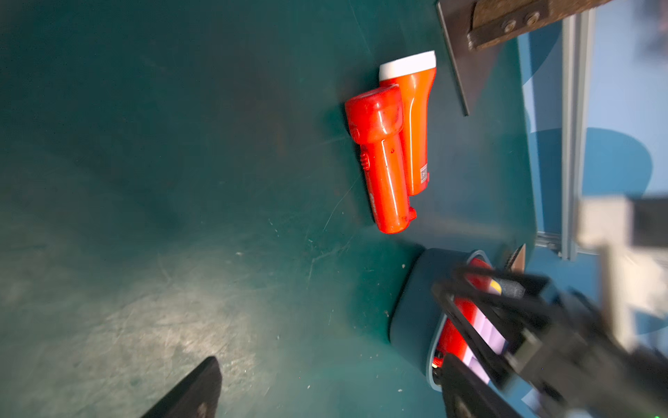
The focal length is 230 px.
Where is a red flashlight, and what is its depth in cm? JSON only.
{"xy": [374, 110], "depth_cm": 17.1}
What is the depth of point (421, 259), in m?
0.304
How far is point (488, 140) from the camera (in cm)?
39.0
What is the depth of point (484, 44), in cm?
29.5
